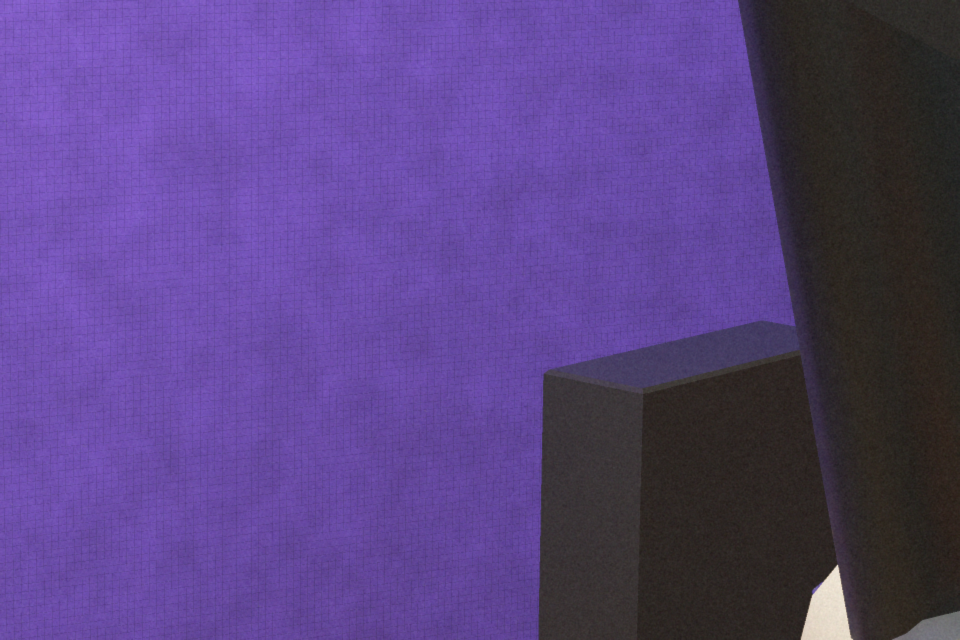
Need depth of the point at (642, 575) from the camera. [m] Reply in plain English. From where the picture was taken, the point at (642, 575) is about 2.85 meters away.
The point at (470, 491) and the point at (632, 418): distance? [m] Reply in plain English. The point at (632, 418) lies at a distance from the point at (470, 491) of about 0.83 meters.
Depth estimate for the point at (67, 310), please. [m] Reply in plain English. In camera coordinates, the point at (67, 310) has a depth of 3.37 meters.
Measure the point at (853, 635) to the point at (380, 435), straight line. [m] Reply in plain English. A string stretched from the point at (853, 635) to the point at (380, 435) would measure 2.58 meters.
